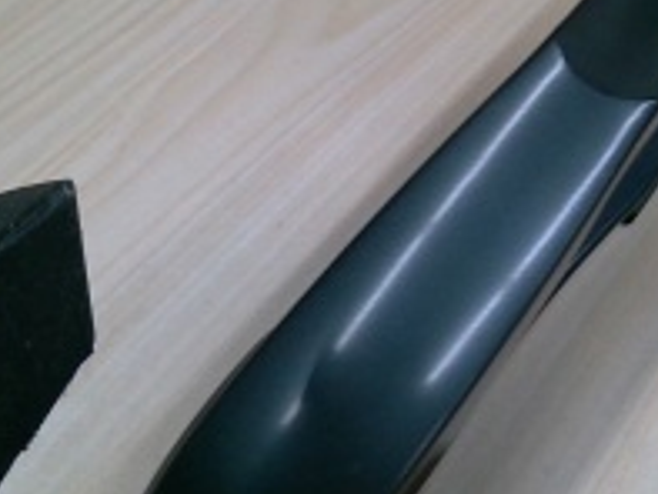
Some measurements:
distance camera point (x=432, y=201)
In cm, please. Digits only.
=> 13.8
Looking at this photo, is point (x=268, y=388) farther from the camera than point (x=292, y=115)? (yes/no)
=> no
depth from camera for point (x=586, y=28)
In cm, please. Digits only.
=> 15.0
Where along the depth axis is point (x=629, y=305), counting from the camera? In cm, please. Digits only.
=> 22.3
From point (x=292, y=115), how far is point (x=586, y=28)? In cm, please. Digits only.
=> 12.4
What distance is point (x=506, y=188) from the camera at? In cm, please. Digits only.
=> 13.9
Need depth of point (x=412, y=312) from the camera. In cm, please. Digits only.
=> 12.9
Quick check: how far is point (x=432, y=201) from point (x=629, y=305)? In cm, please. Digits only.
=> 11.6
